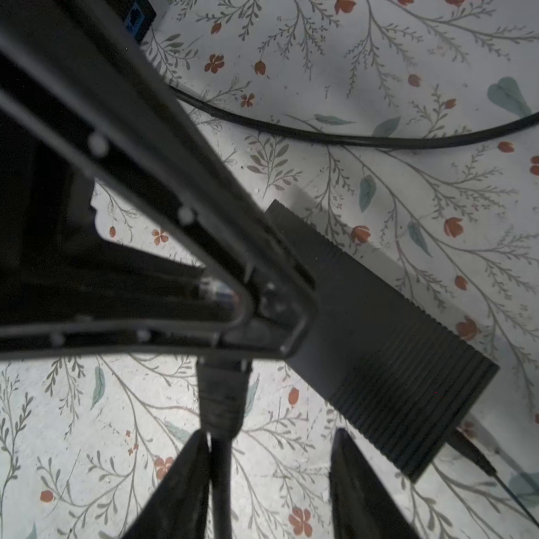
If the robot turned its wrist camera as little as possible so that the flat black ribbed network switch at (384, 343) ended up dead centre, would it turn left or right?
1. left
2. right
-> 2
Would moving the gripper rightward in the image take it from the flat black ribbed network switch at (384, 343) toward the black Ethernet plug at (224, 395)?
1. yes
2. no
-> 2
